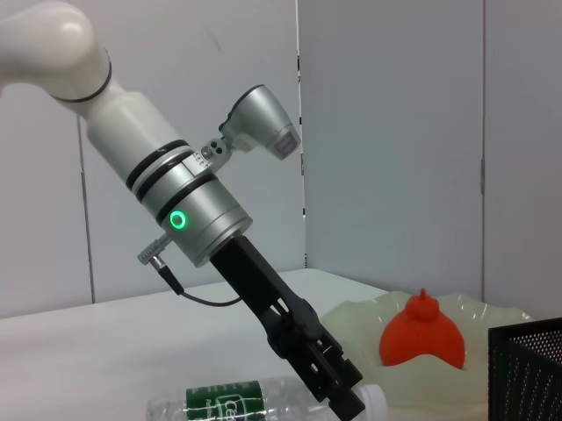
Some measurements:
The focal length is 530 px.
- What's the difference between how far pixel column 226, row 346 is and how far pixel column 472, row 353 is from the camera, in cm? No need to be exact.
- ~9cm.
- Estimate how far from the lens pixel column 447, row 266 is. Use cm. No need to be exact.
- ~76cm.
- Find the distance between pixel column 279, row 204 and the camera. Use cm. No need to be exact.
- ~102cm.
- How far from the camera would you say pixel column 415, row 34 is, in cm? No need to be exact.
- ~76cm.
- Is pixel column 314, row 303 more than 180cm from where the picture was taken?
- No.
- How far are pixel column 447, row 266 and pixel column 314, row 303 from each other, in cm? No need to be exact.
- ~20cm.
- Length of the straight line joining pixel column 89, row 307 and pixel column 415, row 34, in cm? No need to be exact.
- ~64cm.
